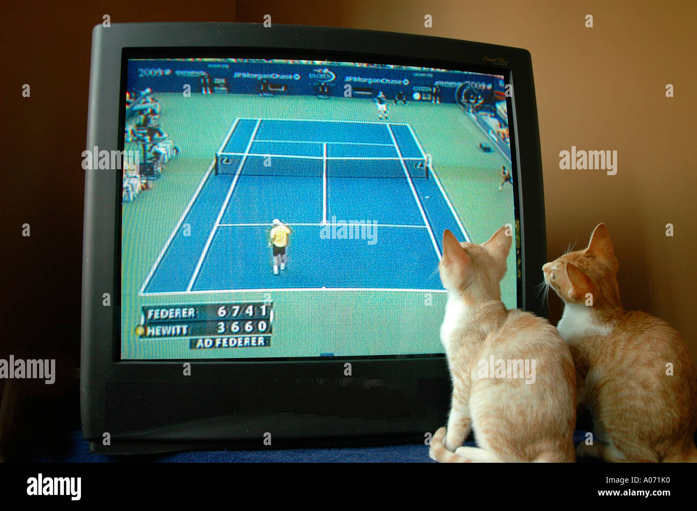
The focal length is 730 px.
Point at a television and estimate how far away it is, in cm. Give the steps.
Position in the image: (289, 228)
Opposite edges: (83, 392), (526, 51)
Size in pixels = √((526 − 83)² + (392 − 51)²) = 559 px
Real size ≈ 78.0 cm
Distance from the camera = focal length × real size ÷ size in pixels = 730 × 78.0 ÷ 559 = 101.9 cm
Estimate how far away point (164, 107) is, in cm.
101.6
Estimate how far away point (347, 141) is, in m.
1.030
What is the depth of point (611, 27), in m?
1.316
